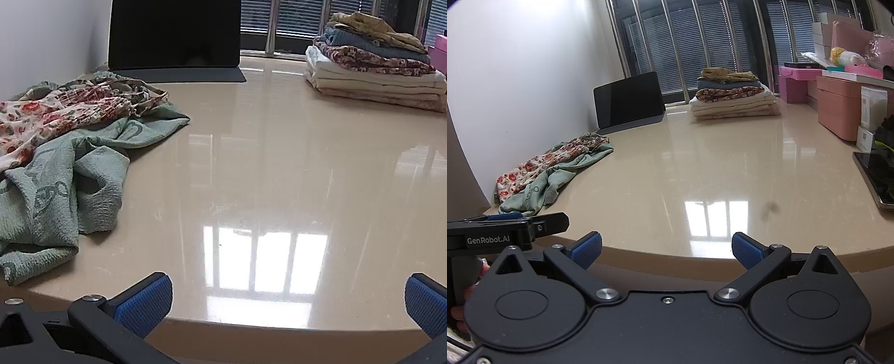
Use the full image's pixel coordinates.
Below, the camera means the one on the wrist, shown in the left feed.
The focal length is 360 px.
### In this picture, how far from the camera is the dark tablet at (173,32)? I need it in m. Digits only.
0.723

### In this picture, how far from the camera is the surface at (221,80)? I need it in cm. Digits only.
66.0

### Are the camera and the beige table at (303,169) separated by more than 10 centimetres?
yes

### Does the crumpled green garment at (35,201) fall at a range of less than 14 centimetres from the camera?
no

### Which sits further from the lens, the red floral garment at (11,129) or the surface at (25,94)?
surface at (25,94)

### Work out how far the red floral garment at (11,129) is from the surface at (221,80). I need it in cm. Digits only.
39.3

